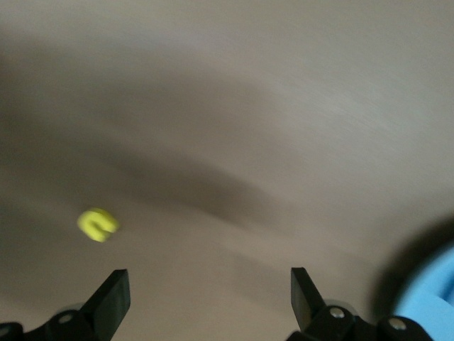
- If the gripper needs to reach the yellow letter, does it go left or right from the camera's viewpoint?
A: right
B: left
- B: left
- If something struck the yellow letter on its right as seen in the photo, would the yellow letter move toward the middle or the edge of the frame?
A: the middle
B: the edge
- B: the edge
